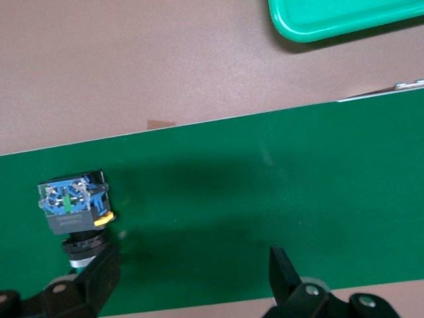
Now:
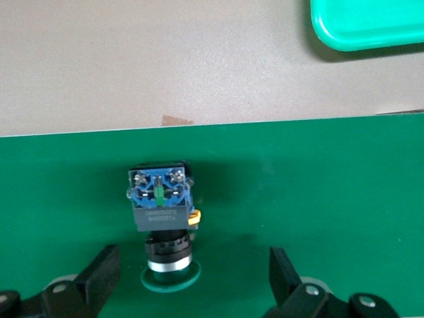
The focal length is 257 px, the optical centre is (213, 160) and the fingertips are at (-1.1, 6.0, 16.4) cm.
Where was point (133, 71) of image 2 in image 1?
[116, 83]
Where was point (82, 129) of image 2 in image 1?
[77, 140]
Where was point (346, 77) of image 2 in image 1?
[314, 65]
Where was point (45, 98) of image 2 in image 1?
[42, 116]
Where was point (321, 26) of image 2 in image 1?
[280, 21]
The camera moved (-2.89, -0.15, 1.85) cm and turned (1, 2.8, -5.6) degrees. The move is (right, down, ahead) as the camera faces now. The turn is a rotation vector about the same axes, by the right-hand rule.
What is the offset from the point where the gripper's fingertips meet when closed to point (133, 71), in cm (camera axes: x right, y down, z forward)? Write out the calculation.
Match in image 1: (116, 83)
Lens distortion: small
Corrected for the turn = (116, 83) rotated by (-1, -2.8, 5.6) degrees = (110, 77)
Disparity in x = 110 − 133 = -23 px
Pixels from centre = 110 − 213 = -103 px
Depth = (focal length × move right − pixels from centre × move ahead) ÷ disparity = (257 × (-2.89) − (-103) × 1.85) ÷ (-23) = (-742.73 − (-190.55)) ÷ (-23) = -552.18 ÷ (-23) = 24.0 cm
Right of the camera = (x − centre x) × depth ÷ focal length = (133 − 213) × 24.0 ÷ 257 = -7.5 cm
Down from the camera = (y − centre y) × depth ÷ focal length = (71 − 160) × 24.0 ÷ 257 = -8.3 cm
From the fingertips = (right, down, depth) − fingertips = (-7.5, -8.3, 24.0) − (-1.1, 6.0, 16.4) = (-6.4, -14.3, 7.6) cm
Between the fingers? no
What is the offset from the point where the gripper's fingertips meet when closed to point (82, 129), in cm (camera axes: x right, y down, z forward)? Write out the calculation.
Match in image 1: (77, 140)
Lens distortion: small
Corrected for the turn = (77, 140) rotated by (-1, -2.8, 5.6) degrees = (63, 130)
Disparity in x = 63 − 82 = -19 px
Pixels from centre = 63 − 213 = -150 px
Depth = (focal length × move right − pixels from centre × move ahead) ÷ disparity = (257 × (-2.89) − (-150) × 1.85) ÷ (-19) = (-742.73 − (-277.5)) ÷ (-19) = -465.23 ÷ (-19) = 24.5 cm
Right of the camera = (x − centre x) × depth ÷ focal length = (82 − 213) × 24.5 ÷ 257 = -12.5 cm
Down from the camera = (y − centre y) × depth ÷ focal length = (129 − 160) × 24.5 ÷ 257 = -3.0 cm
From the fingertips = (right, down, depth) − fingertips = (-12.5, -3.0, 24.5) − (-1.1, 6.0, 16.4) = (-11.4, -9.0, 8.1) cm
Between the fingers? no
